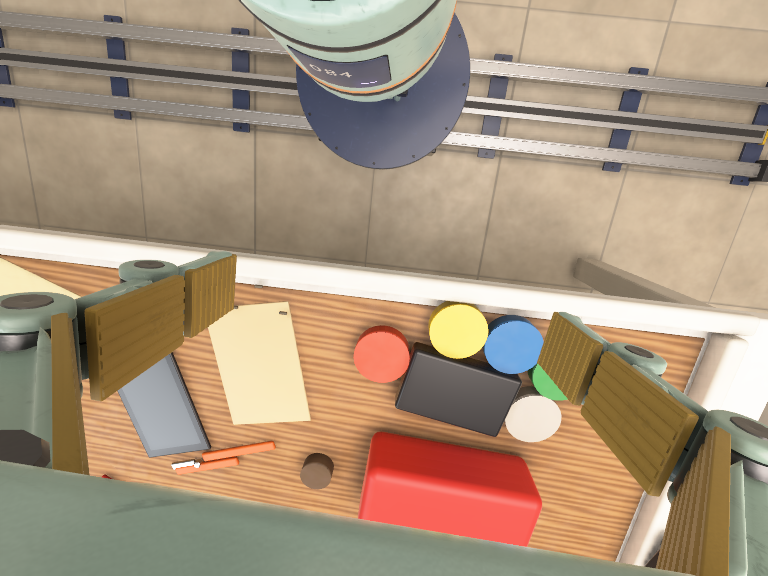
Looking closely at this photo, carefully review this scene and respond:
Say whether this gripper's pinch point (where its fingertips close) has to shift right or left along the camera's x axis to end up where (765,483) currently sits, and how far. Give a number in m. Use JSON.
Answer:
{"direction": "right", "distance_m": 0.100}

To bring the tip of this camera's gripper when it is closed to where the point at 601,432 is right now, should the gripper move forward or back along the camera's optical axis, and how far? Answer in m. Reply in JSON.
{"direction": "back", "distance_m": 0.057}

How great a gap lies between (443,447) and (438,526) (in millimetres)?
141

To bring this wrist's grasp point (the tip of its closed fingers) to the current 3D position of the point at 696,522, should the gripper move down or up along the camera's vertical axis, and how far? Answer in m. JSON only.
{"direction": "down", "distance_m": 0.034}

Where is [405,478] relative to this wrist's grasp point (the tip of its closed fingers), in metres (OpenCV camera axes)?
(0.036, 0.345, 0.464)

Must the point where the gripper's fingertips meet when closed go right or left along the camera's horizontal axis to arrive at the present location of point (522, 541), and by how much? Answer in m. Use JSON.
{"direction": "right", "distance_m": 0.262}

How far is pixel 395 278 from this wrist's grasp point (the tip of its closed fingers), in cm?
45.6

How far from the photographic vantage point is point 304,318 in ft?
2.353

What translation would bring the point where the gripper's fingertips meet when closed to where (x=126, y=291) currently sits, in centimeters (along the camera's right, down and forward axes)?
(-9.5, -1.1, -7.5)

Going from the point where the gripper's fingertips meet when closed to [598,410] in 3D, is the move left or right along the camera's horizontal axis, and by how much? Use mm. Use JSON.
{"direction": "right", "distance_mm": 85}

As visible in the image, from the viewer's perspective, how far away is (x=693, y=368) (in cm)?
70.0

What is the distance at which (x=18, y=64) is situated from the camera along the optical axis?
1.260 metres

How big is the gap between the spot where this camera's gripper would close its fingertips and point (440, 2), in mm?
375

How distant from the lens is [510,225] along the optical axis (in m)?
1.343

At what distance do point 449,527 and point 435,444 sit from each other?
0.148 meters

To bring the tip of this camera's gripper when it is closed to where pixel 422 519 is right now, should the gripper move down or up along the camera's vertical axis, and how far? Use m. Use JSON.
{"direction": "down", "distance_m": 0.433}

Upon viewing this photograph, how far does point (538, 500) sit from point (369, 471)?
1.054 ft

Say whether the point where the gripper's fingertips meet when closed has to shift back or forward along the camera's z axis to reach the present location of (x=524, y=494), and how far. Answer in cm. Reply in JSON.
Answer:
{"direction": "forward", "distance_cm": 46.9}

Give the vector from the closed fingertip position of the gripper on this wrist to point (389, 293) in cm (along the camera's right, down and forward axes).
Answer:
(0.6, -0.2, 46.6)

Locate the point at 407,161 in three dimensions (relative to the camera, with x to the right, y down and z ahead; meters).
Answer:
(0.070, -0.377, 1.055)
